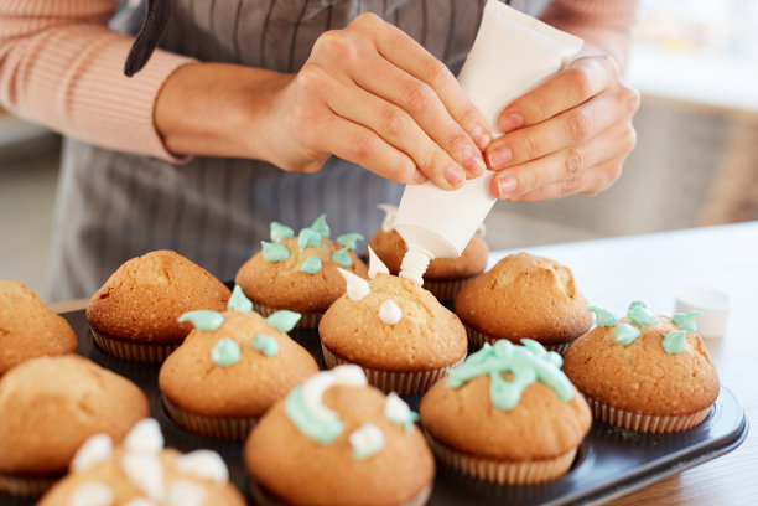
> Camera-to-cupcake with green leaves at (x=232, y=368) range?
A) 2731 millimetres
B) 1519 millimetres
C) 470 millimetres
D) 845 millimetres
C
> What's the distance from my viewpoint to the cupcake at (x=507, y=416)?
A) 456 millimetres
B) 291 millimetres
A
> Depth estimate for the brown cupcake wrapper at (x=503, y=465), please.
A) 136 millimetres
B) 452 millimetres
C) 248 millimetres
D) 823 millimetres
B
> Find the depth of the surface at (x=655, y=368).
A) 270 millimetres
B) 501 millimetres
B
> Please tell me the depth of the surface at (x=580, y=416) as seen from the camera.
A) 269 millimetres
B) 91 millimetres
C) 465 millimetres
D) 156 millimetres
C
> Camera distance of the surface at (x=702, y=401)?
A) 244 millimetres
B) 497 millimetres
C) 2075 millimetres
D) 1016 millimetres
B
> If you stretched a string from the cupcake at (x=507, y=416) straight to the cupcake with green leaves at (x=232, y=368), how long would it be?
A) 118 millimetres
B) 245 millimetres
A
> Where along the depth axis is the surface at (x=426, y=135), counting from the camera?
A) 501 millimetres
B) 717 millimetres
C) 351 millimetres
A
